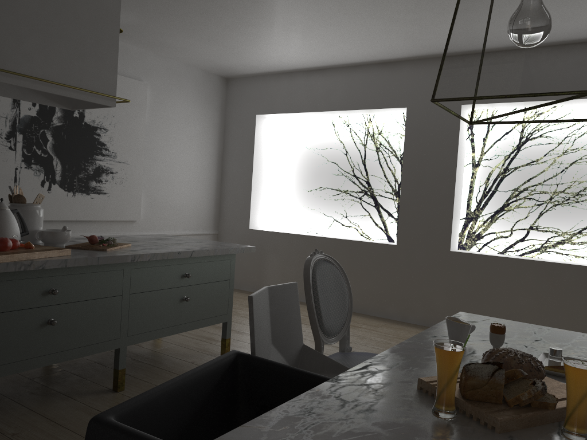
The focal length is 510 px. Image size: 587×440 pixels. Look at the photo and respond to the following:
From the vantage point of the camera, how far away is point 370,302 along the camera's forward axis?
15.8 feet

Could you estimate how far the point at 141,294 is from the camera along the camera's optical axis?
2.68 meters

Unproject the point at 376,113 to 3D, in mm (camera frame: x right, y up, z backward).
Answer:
(858, 1094, -5232)

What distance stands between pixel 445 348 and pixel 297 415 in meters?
0.35

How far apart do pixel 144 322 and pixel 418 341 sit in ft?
5.10

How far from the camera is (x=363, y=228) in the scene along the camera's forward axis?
17.4 feet

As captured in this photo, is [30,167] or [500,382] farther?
[30,167]

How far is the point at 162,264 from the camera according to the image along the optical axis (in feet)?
9.13

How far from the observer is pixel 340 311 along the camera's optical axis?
7.35 ft

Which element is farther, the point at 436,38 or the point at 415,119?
the point at 415,119

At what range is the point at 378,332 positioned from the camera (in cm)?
419

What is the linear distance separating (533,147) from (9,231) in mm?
4031

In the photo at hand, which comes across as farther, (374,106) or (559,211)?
(374,106)

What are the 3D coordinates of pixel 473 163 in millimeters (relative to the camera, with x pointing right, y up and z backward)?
(1665, 521, -4694)

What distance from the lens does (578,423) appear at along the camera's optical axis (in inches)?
41.1

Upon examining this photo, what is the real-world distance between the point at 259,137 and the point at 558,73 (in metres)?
4.85

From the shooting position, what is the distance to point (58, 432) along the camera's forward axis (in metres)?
2.14

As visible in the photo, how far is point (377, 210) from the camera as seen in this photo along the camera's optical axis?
523 centimetres

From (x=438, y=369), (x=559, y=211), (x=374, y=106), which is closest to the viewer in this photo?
(x=438, y=369)

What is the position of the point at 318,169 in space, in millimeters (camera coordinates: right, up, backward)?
(276, 561, -5621)

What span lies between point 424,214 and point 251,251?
1.93 metres

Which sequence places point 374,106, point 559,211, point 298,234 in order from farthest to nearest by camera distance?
point 298,234 → point 374,106 → point 559,211

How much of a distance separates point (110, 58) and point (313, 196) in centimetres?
323
